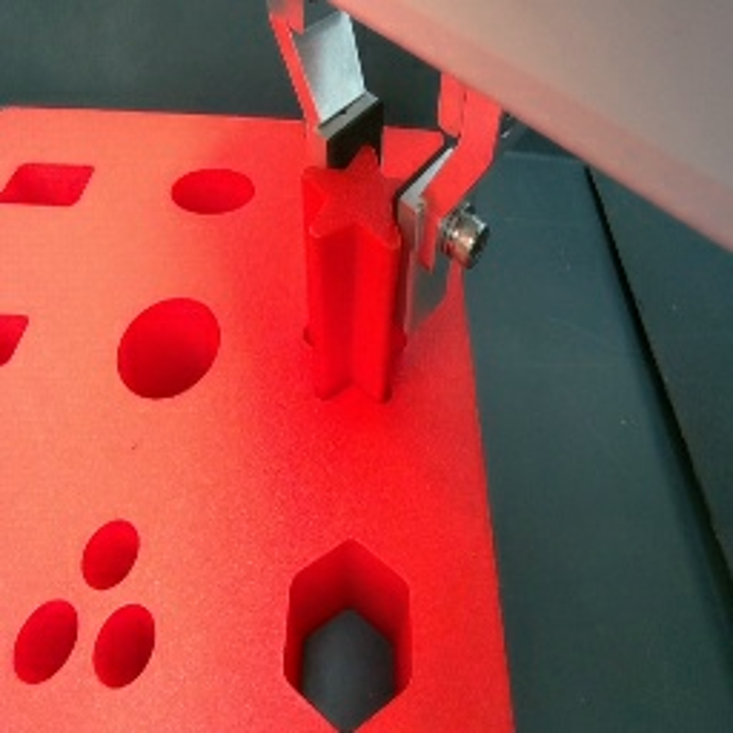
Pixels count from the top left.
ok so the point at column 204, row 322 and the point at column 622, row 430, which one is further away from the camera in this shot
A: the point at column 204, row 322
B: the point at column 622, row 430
B

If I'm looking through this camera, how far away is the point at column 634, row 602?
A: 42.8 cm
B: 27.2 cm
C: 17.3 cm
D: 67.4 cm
C

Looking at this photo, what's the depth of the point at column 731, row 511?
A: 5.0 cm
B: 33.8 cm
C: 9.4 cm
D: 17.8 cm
D

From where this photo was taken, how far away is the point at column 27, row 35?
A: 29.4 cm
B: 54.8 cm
A

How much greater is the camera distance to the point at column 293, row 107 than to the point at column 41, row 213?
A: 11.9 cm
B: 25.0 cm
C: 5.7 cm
A

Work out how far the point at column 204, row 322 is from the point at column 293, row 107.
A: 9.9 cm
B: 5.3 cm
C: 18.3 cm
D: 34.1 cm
C

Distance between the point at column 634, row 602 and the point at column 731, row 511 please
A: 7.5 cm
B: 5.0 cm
B

